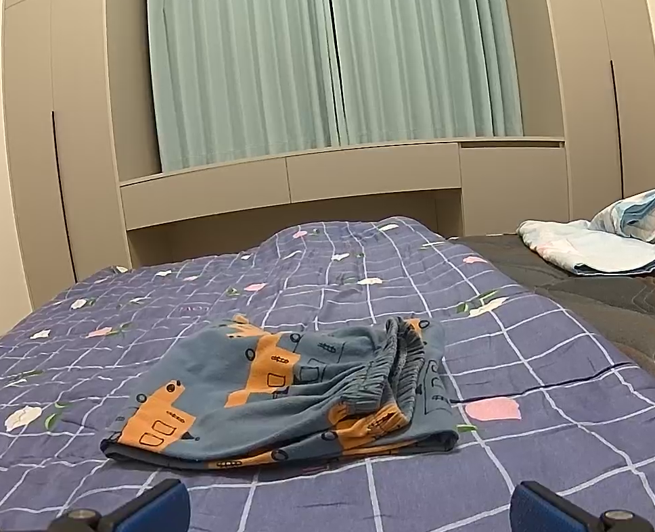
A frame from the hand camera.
The crumpled pale blue blanket at (616,234) is at a depth of 1.1 metres.
The z-distance from the camera to pixel (383,174) is 1.9 metres.
The nearer to the camera, of pixel (40,374) and pixel (386,370), is pixel (386,370).
The depth at pixel (252,243) is 2.1 metres.
The camera sees pixel (269,63) at a depth of 2.3 metres.
Straight-line distance, pixel (40,374) to the crumpled pale blue blanket at (616,234): 1.2 metres.
The camera sees pixel (134,94) at a depth of 2.1 metres.
